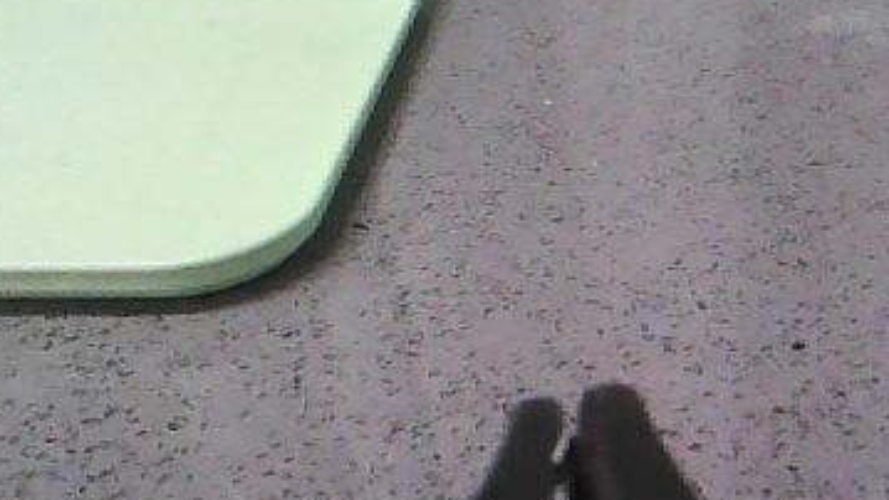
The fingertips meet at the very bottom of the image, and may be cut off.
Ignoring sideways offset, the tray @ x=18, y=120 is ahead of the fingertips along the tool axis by 27.4 cm.
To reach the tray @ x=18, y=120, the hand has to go left.
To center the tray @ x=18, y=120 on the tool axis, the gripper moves 18.2 cm left and 5.8 cm down.
